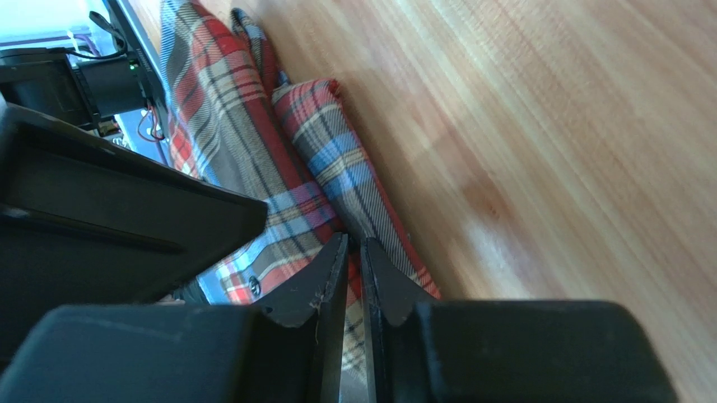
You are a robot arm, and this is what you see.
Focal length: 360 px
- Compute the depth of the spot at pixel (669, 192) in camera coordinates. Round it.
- Looks like 8 centimeters.
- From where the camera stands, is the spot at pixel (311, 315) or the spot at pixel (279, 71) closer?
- The spot at pixel (311, 315) is closest.
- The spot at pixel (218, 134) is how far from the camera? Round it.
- I'd estimate 17 centimeters.
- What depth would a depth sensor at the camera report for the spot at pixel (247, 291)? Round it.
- 21 centimeters.
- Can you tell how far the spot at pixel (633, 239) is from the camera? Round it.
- It's roughly 9 centimeters from the lens.
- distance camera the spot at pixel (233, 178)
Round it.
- Maybe 17 centimeters.
